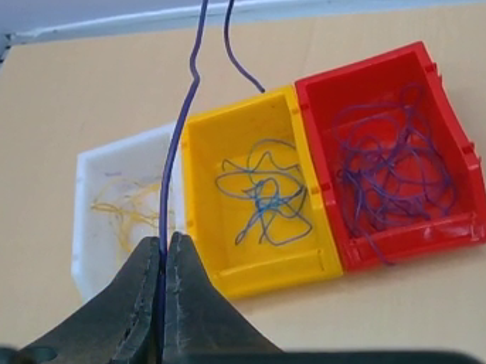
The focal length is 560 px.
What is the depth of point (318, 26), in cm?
66.1
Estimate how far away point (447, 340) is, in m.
0.442
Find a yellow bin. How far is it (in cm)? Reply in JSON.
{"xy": [245, 155], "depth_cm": 59.4}
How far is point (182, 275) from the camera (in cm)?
11.2
